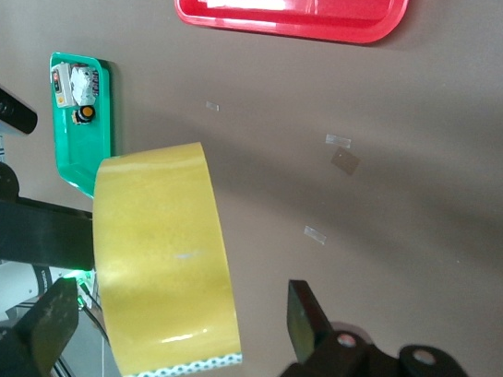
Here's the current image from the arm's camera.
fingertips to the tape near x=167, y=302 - 2.6 centimetres
